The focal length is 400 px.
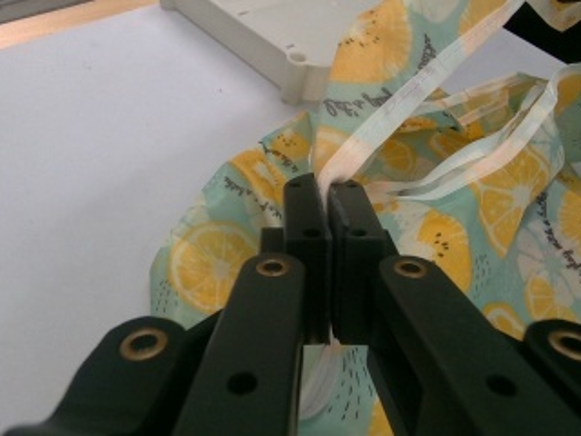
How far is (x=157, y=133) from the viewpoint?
280 millimetres

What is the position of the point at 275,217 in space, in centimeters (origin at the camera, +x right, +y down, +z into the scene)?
(-0.8, 0.0, 21.1)

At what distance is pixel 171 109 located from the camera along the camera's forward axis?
296mm

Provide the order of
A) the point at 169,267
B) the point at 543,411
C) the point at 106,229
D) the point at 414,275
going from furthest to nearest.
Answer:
1. the point at 106,229
2. the point at 169,267
3. the point at 414,275
4. the point at 543,411

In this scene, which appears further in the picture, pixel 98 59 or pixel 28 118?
pixel 98 59

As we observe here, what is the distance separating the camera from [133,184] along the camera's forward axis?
0.252 metres

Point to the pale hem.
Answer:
[414,89]

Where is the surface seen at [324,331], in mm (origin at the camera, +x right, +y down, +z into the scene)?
(8, 26, 89)

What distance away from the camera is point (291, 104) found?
1.056 ft

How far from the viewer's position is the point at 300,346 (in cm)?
6.1

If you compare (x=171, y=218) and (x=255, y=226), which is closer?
(x=255, y=226)

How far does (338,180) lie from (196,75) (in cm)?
24.6

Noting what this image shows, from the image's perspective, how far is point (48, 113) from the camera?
273mm

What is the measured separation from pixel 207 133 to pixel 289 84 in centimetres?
7.4

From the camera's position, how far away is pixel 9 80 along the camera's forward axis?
28.5cm

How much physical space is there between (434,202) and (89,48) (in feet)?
1.017

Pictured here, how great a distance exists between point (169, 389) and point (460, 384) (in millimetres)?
39

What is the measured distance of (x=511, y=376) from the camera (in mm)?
51
